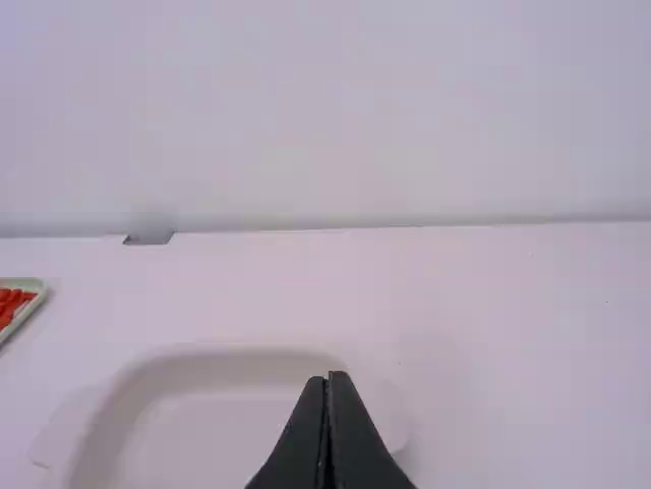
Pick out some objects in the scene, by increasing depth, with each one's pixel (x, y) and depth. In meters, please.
1. white plastic tray: [191, 416]; 0.309 m
2. red food piece: [15, 294]; 0.438 m
3. white plastic tray: [36, 285]; 0.461 m

